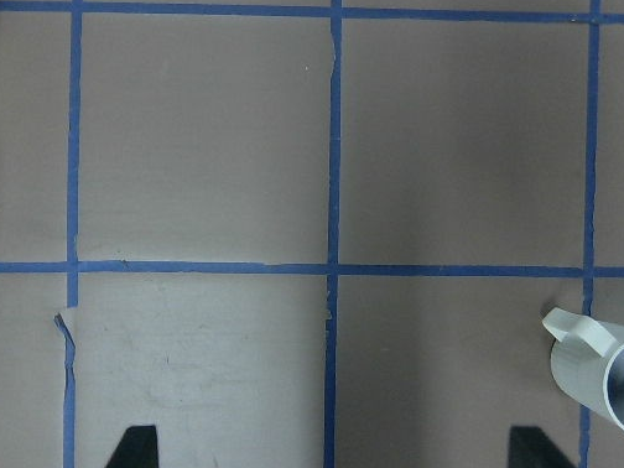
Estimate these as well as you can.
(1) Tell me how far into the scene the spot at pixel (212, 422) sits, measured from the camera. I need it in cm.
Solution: 53.5 cm from the camera.
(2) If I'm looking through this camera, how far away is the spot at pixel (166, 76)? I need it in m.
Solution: 0.521 m.
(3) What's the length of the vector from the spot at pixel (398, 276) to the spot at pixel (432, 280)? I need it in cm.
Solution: About 3.3 cm.
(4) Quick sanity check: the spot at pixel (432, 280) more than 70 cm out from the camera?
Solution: no
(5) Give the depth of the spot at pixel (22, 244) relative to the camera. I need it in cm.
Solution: The camera is 52.0 cm from the spot at pixel (22, 244).
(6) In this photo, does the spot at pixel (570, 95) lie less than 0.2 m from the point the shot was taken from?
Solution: no
